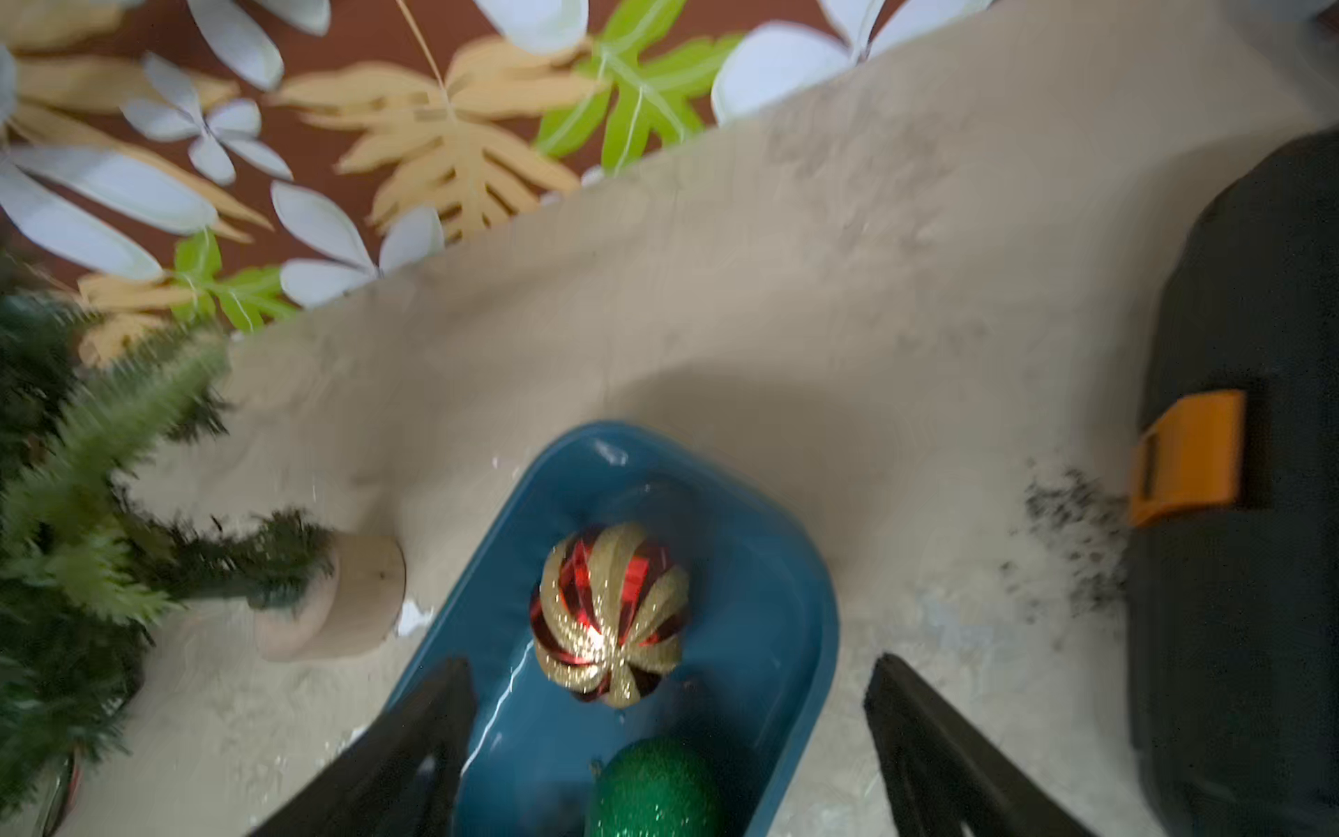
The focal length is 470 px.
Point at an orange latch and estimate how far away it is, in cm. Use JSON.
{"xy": [1188, 457], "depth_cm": 16.0}
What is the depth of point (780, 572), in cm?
23.7
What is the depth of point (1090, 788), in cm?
17.5
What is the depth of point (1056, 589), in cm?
19.9
